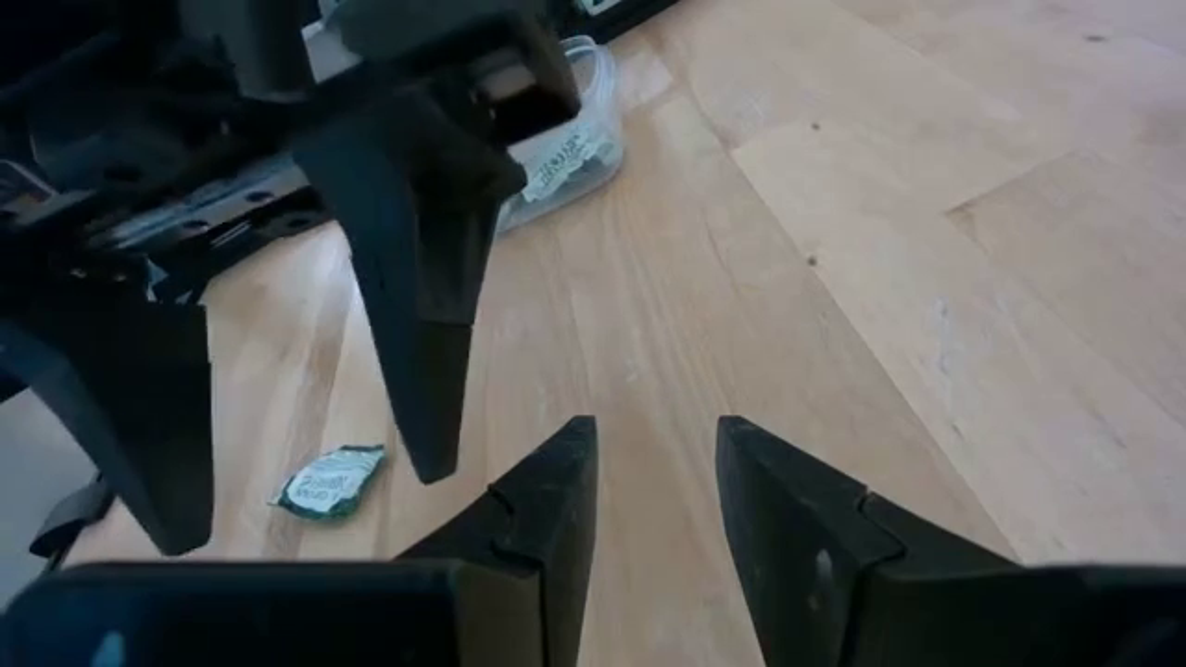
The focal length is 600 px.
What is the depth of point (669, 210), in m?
0.283
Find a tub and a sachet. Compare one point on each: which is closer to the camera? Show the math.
Tub: pixel (555, 158), depth ~ 31.9 cm
Sachet: pixel (334, 484), depth ~ 25.9 cm
Compare the depths: 25.9 < 31.9
Closer to the camera: sachet
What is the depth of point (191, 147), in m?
0.131
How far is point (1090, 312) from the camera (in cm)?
16.5
